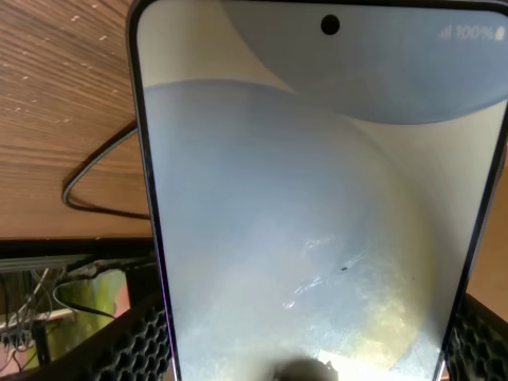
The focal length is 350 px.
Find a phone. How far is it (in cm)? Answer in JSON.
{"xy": [325, 107], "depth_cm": 6.9}
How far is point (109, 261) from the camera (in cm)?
43.7
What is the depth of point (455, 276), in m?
0.081
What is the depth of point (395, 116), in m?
0.069
